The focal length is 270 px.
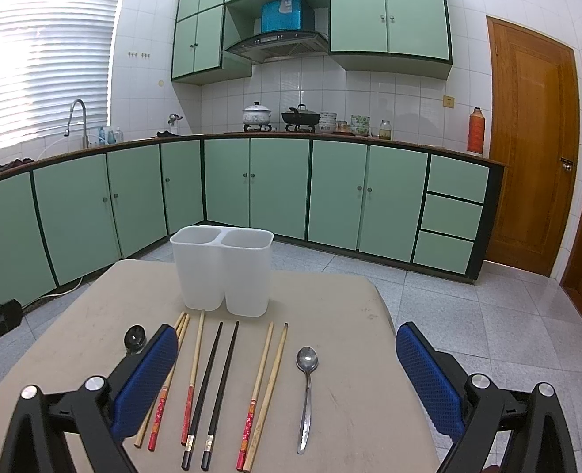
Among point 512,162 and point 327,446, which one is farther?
point 512,162

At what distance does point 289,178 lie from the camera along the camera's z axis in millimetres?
1820

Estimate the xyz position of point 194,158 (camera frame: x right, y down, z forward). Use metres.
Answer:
(-0.770, -0.629, 2.016)

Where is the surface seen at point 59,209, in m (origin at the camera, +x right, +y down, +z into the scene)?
(-1.267, -0.163, 1.081)

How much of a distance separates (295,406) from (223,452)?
0.321 ft

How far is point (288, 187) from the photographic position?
6.044 feet

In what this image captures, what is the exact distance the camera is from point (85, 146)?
57.66 inches

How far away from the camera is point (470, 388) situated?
0.195ft

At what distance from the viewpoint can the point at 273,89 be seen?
2.212 meters

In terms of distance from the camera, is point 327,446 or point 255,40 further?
point 255,40

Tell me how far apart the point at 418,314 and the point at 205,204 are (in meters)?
1.836

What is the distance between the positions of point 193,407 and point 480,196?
1.653 m

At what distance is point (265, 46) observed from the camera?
1682mm

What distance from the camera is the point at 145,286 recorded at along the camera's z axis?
47.1 centimetres

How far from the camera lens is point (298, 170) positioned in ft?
5.795

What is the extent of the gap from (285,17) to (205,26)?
0.722m

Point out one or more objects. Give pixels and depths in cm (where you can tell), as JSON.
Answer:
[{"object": "wooden door", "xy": [530, 145]}, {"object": "white two-compartment utensil holder", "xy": [222, 273], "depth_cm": 39.6}, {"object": "black spoon", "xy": [135, 337], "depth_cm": 32.5}, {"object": "metal spoon", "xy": [306, 393], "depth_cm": 27.9}, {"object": "beige table", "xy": [357, 455], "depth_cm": 19.8}]

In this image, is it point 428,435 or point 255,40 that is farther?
point 255,40
